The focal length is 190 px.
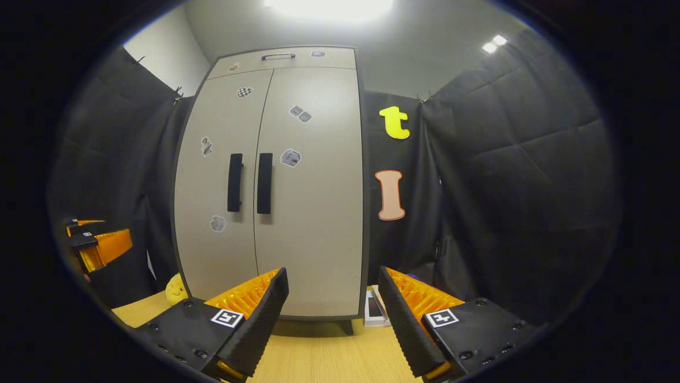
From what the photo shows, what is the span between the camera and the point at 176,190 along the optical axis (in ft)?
1.280

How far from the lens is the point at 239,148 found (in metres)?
0.411

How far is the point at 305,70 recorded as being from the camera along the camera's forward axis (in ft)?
1.435

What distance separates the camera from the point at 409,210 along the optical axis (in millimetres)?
1083

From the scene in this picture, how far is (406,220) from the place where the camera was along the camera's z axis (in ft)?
3.572

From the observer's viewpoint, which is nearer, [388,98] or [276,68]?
[276,68]

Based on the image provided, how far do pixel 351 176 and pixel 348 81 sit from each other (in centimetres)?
31.1

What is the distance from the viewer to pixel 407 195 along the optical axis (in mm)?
1091

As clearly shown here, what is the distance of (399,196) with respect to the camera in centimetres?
109.7

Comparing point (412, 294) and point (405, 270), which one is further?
point (405, 270)

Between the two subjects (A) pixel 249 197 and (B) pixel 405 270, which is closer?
(A) pixel 249 197

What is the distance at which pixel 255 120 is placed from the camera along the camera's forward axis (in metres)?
0.417

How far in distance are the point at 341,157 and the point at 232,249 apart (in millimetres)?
375

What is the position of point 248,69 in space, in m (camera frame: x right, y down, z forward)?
(-0.287, -0.442, 0.423)

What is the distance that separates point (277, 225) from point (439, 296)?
0.380 metres

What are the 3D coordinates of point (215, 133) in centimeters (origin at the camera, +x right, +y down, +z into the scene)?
(-34.0, -18.1, 40.9)

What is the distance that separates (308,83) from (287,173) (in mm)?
294
